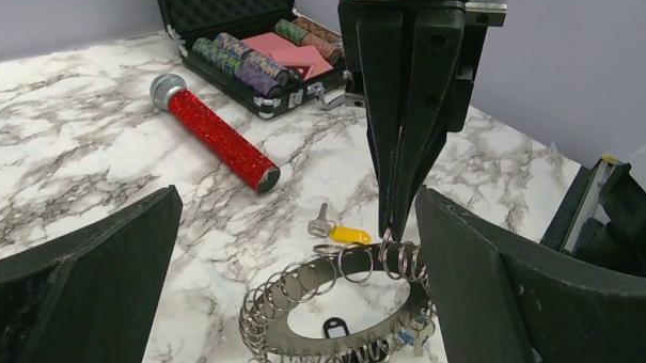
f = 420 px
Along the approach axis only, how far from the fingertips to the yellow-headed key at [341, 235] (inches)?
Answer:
5.7 in forward.
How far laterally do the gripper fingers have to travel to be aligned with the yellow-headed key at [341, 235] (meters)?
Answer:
About 0.036 m to the right.
